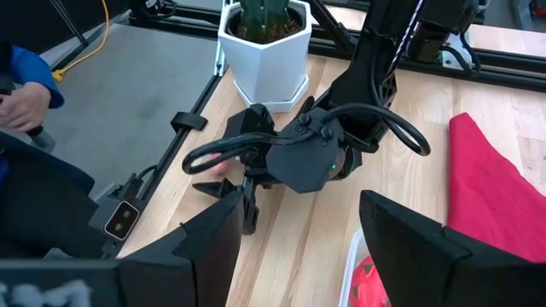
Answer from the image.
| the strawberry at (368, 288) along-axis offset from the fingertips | 121 mm |
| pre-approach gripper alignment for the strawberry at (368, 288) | right 86 mm, then down 173 mm |
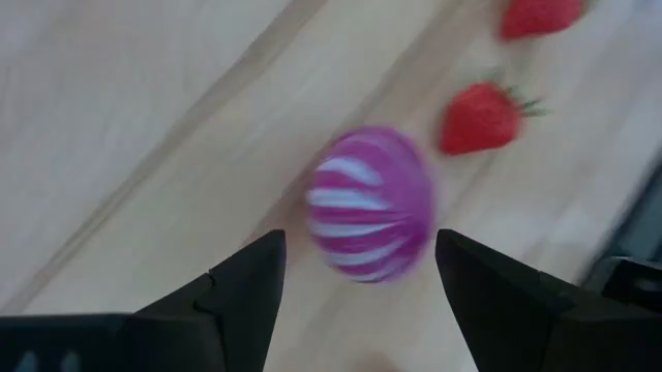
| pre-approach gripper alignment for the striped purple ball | right 1 mm, then up 16 mm |
